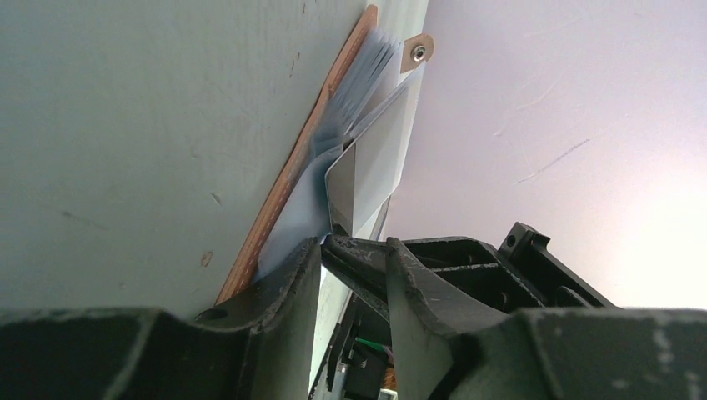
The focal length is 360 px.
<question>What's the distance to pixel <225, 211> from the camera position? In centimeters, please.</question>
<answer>8 cm</answer>
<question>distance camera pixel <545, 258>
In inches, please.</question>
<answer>7 in</answer>
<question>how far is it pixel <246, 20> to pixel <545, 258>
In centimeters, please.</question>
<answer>16 cm</answer>
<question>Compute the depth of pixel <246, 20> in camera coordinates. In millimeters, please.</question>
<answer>73 mm</answer>
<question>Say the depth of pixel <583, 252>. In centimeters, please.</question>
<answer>69 cm</answer>
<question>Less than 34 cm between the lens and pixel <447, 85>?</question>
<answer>no</answer>
